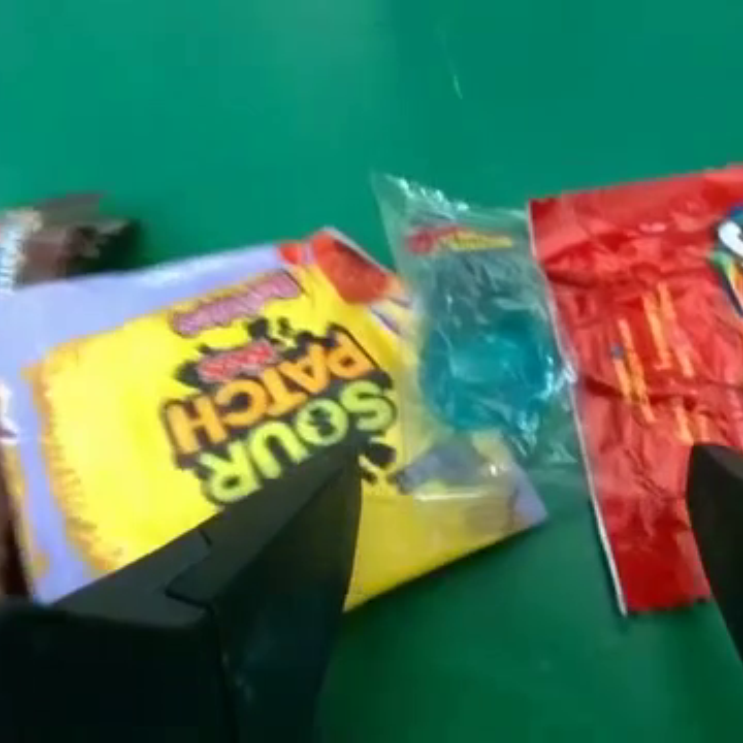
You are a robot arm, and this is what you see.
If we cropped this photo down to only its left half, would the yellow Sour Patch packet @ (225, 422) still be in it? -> yes
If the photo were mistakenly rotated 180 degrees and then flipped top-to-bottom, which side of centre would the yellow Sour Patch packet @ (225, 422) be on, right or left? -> right
